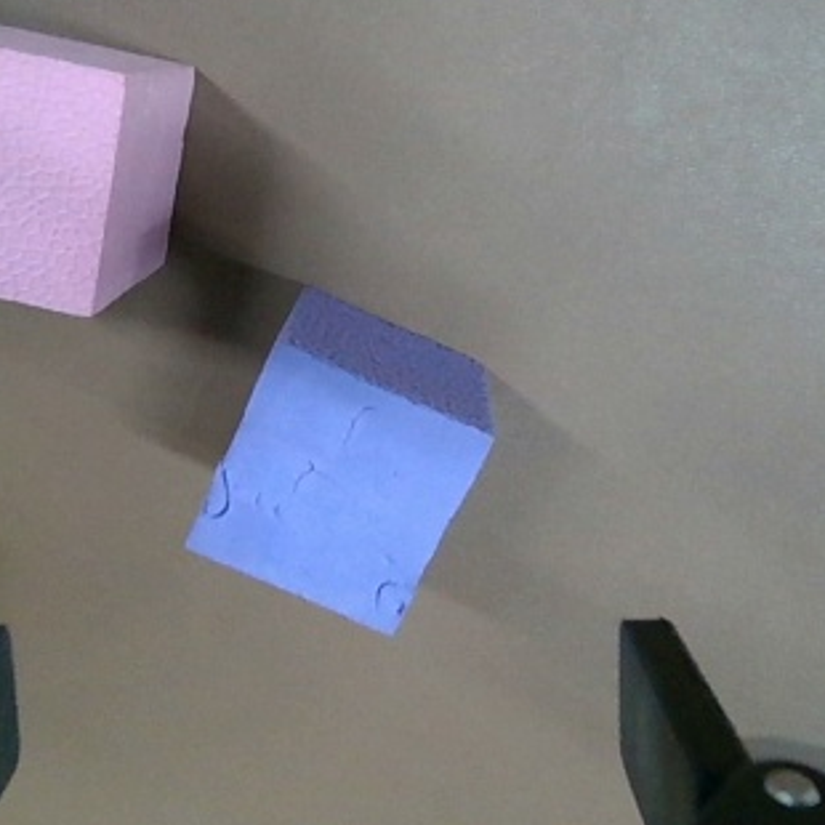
(1) For a two-finger grasp, how wide is the light blue block @ (355,459)? I need it in cm. Roughly is fine. Don't use digits.
Solution: Six centimetres
(2) Quick check: how far is the purple block @ (22,163) from the light blue block @ (355,459)? I need it in cm. Roughly is fine. Don't use digits.
Solution: Eleven centimetres
